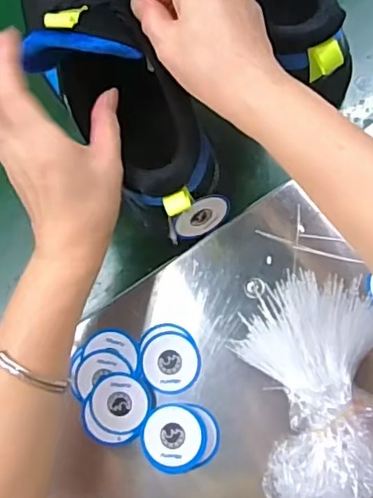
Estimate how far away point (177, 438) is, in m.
0.423
